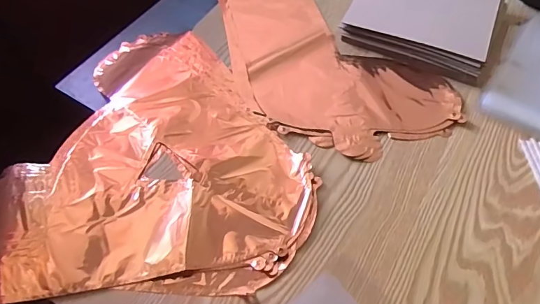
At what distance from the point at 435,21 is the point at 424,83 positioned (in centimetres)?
14.2

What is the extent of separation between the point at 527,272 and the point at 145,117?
1.539 ft

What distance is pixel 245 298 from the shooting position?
41.8 cm

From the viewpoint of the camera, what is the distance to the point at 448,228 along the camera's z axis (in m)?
0.462

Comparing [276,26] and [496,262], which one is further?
[276,26]

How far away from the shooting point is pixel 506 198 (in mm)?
482

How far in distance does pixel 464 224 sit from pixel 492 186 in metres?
0.065

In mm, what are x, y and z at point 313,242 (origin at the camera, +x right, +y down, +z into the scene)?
(45, 95, 450)

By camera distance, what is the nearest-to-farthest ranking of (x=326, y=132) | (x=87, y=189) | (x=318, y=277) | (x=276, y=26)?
(x=318, y=277), (x=87, y=189), (x=326, y=132), (x=276, y=26)

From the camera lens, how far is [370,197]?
1.583 feet

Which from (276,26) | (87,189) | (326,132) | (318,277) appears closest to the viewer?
(318,277)

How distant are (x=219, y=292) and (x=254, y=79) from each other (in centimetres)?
29.6

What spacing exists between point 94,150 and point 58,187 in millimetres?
60

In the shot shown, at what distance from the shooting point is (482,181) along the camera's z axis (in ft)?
1.623

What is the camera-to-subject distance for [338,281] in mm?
429

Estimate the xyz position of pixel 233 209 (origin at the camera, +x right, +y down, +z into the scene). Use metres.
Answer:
(-0.041, 0.063, 0.464)

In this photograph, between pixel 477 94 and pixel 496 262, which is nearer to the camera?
pixel 496 262

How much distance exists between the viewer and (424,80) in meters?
0.579

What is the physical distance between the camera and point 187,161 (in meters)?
0.504

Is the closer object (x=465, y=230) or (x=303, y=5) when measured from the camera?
(x=465, y=230)

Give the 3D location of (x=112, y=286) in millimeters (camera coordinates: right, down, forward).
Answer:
(-161, 137, 422)

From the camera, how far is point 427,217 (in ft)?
1.542

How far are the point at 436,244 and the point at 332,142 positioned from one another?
162mm
